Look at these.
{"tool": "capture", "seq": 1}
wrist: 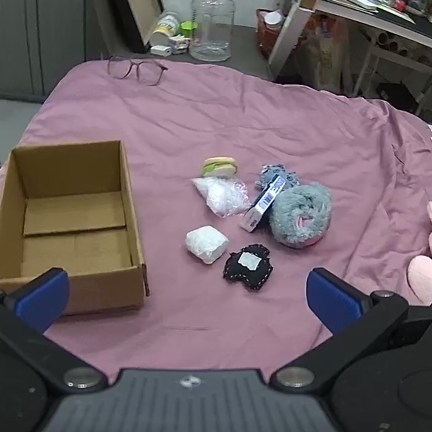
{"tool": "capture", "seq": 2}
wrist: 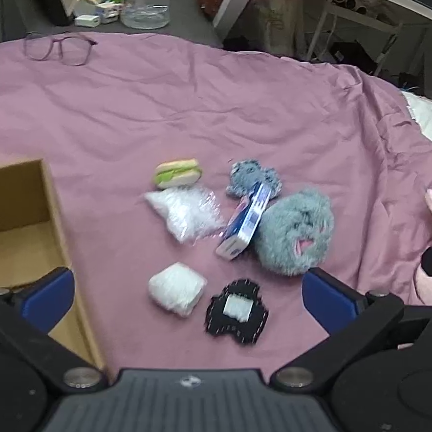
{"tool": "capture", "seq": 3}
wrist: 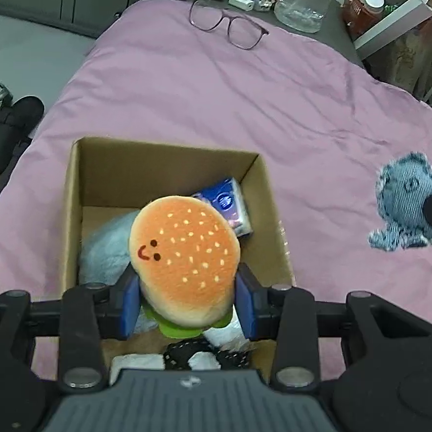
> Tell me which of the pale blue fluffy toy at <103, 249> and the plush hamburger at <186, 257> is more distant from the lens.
the pale blue fluffy toy
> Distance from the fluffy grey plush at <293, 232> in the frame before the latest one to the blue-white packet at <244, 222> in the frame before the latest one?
about 2.0 inches
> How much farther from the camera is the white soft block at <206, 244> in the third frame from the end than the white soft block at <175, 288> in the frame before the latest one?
4.9 inches
